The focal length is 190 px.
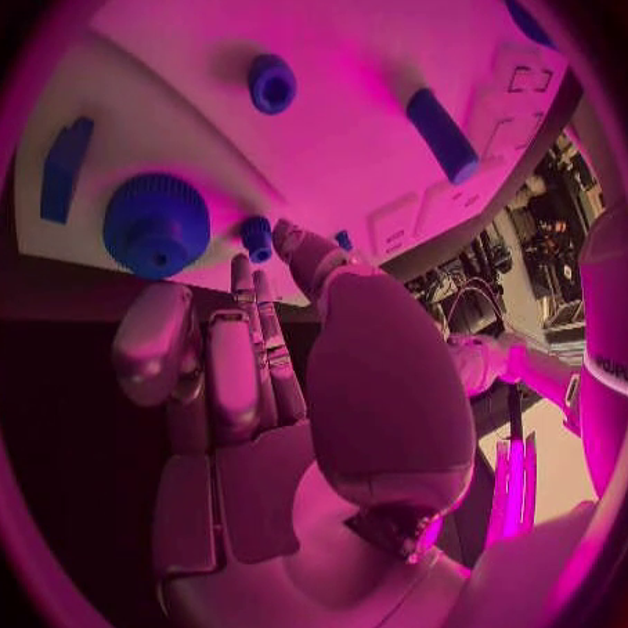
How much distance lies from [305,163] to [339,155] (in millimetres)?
20

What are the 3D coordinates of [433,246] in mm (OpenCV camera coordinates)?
(255, -114, 340)

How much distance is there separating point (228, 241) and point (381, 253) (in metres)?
0.20

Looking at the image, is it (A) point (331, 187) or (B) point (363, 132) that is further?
(A) point (331, 187)

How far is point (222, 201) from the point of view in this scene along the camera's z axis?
90mm

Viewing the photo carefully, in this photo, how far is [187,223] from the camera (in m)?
0.07

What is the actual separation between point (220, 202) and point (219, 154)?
0.03 metres

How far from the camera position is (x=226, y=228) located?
0.364ft

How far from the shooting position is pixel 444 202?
0.16 m

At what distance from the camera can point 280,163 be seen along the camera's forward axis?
0.252ft

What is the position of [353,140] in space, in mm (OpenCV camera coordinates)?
(20, -70, 77)

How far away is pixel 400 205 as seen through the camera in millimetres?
151

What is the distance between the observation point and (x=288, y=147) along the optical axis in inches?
2.75

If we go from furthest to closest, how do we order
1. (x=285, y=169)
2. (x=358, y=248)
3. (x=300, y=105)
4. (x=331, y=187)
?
(x=358, y=248) > (x=331, y=187) > (x=285, y=169) > (x=300, y=105)

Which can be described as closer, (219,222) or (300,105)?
(300,105)

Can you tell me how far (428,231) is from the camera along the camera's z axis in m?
0.24

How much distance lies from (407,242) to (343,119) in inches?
8.91
